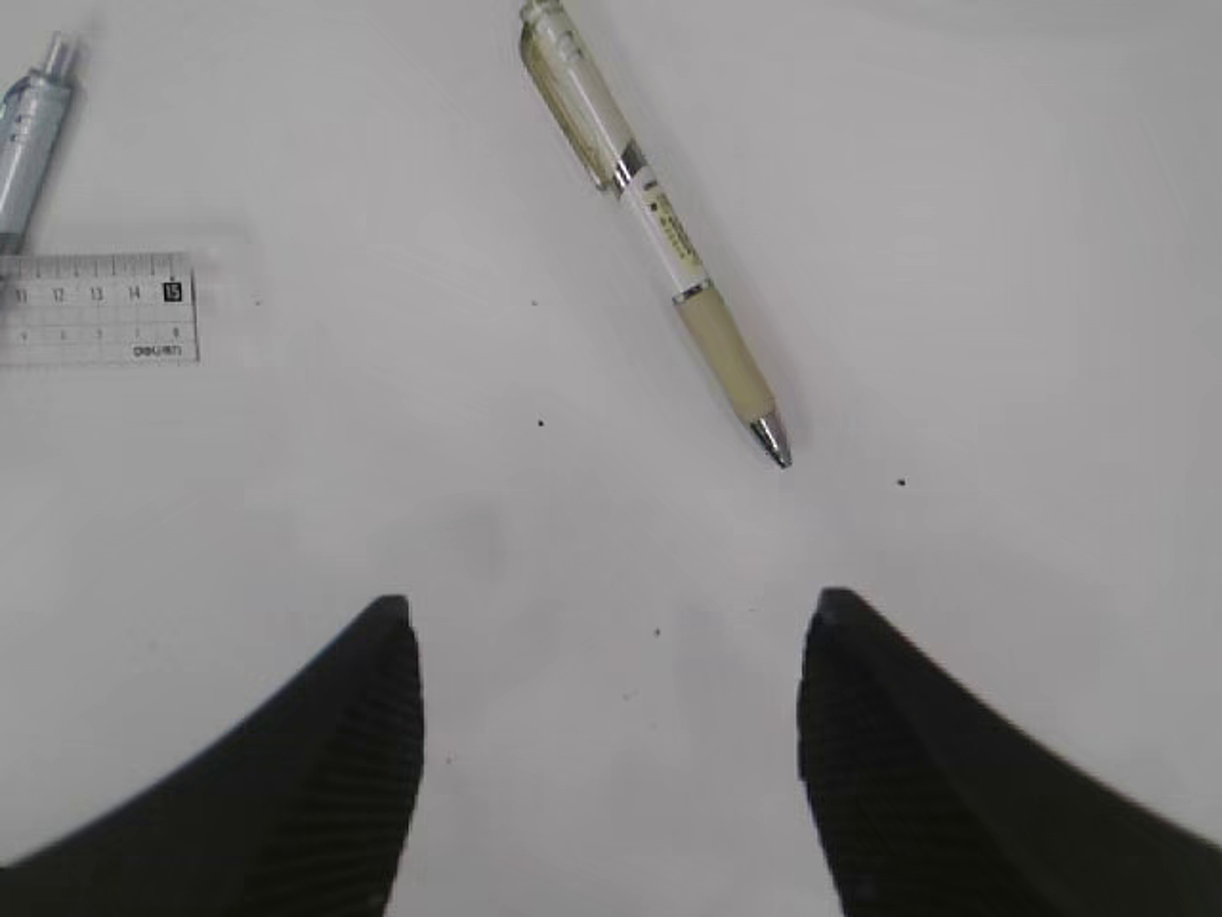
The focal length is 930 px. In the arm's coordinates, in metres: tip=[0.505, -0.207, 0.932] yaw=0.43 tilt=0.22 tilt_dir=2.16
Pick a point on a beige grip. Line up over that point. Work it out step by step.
Beige grip: pixel (707, 316)
Where the gripper would land: (615, 411)
Offset right in the image ≈ 0.024 m
Offset up in the image ≈ 0.026 m
Image right, in the arm's axes = (cos(yaw), sin(yaw)) = (cos(0.43), sin(0.43)) = (0.909, 0.417)
Image up, in the arm's axes = (-sin(yaw), cos(yaw)) = (-0.417, 0.909)
Move = offset right * image right + offset up * image up = 0.024 * (0.909, 0.417) + 0.026 * (-0.417, 0.909) = (0.011, 0.034) m
Target = tip + move = (0.505, -0.207) + (0.011, 0.034) = (0.516, -0.173) m
Length of the move = sqrt(0.011^2 + 0.034^2) = 0.036 m
Already lined up (within 0.02 m)? 0.036 >= 0.02, so no
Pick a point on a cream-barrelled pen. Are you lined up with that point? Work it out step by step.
Cream-barrelled pen: pixel (558, 58)
Where the gripper would land: (615, 411)
Offset right in the image ≈ -0.014 m
Offset up in the image ≈ 0.091 m
Image right, in the arm's axes = (cos(yaw), sin(yaw)) = (cos(0.43), sin(0.43)) = (0.909, 0.417)
Image up, in the arm's axes = (-sin(yaw), cos(yaw)) = (-0.417, 0.909)
Move = offset right * image right + offset up * image up = -0.014 * (0.909, 0.417) + 0.091 * (-0.417, 0.909) = (-0.051, 0.077) m
Target = tip + move = (0.505, -0.207) + (-0.051, 0.077) = (0.454, -0.130) m
Length of the move = sqrt((-0.051)^2 + 0.077^2) = 0.092 m
Lined up (within 0.02 m)? 0.092 >= 0.02, so no
